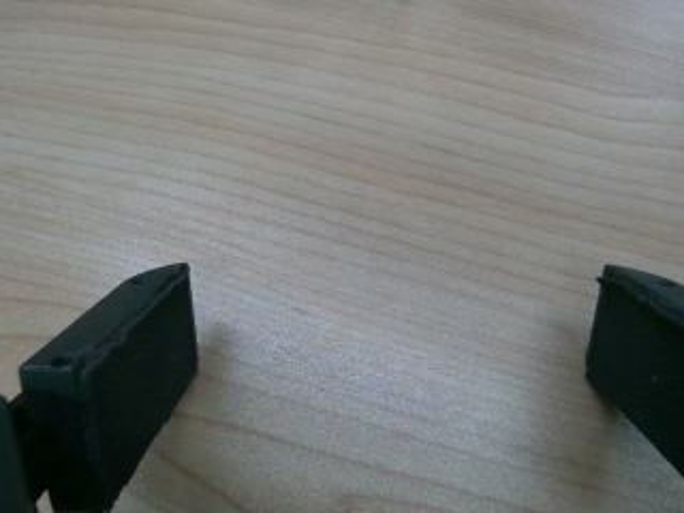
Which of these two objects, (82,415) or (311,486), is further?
(311,486)

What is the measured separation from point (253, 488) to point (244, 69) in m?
0.119

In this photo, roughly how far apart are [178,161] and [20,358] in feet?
0.203

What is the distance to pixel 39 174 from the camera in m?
0.129

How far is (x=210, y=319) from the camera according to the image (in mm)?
110

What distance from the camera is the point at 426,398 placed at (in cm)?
10.1

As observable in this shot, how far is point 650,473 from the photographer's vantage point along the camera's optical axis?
94mm

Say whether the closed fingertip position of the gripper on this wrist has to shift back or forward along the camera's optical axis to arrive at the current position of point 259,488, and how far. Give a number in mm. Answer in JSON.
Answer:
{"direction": "back", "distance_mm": 18}

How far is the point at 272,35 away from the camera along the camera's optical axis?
6.04 inches

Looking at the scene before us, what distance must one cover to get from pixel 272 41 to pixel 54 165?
76mm

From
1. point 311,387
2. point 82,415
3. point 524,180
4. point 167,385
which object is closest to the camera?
point 82,415

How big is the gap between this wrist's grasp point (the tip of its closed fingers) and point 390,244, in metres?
0.011

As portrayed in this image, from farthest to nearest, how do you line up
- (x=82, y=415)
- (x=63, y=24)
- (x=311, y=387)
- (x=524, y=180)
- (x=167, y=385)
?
(x=63, y=24) > (x=524, y=180) > (x=311, y=387) > (x=167, y=385) > (x=82, y=415)

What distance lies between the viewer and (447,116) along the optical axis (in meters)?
0.136

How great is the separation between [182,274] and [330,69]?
0.091m

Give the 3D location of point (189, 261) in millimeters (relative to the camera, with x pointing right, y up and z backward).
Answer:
(-38, -1, -117)

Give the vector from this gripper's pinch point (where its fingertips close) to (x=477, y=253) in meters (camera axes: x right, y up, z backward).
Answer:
(0.023, 0.007, -0.004)

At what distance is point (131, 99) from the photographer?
0.463 feet

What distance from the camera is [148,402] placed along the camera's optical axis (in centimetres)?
7.2

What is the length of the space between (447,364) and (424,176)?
5.2cm

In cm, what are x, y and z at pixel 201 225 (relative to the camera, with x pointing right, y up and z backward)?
(-3.6, 0.8, -12.1)

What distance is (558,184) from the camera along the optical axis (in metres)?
0.125

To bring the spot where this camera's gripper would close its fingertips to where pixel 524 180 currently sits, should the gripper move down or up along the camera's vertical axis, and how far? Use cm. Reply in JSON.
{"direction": "up", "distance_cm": 2.7}

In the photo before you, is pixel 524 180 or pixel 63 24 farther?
pixel 63 24

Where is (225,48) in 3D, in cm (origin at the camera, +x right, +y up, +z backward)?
(-3.8, 6.8, -15.1)

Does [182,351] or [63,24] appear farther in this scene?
[63,24]

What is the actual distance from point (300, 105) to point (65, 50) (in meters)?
0.081
